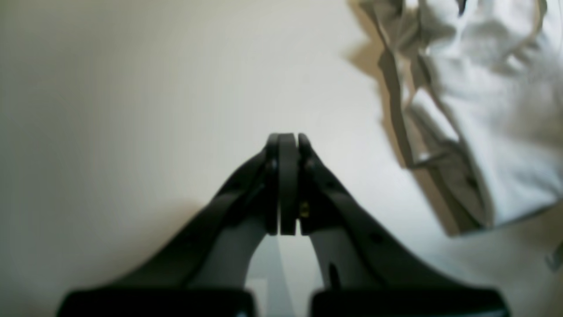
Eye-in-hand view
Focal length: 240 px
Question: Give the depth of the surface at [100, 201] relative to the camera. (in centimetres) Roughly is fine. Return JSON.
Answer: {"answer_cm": 20}

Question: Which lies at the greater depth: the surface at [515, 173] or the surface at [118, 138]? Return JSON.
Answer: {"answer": "surface at [118, 138]"}

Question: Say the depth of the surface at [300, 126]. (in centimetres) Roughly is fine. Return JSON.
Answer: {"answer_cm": 21}

